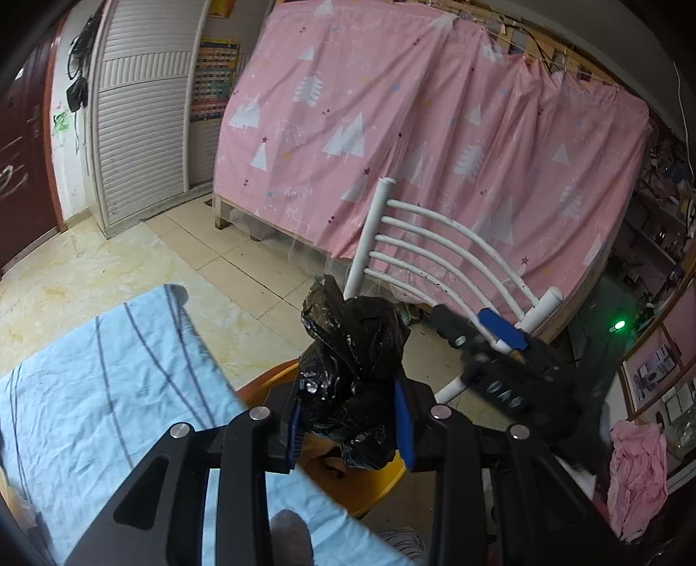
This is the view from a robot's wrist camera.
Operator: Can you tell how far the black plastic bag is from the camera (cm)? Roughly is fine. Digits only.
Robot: 10
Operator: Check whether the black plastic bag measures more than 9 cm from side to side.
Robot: nope
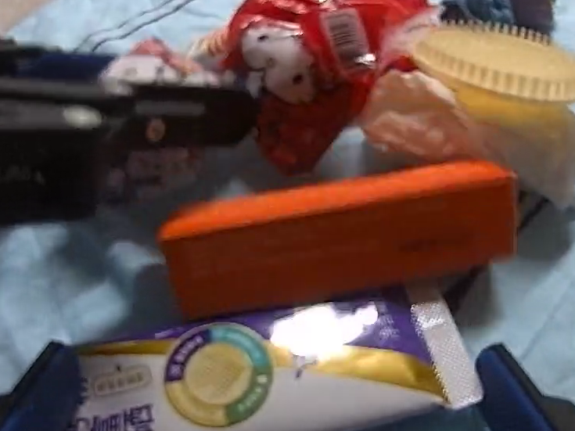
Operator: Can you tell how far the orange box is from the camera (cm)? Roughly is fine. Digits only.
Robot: 12
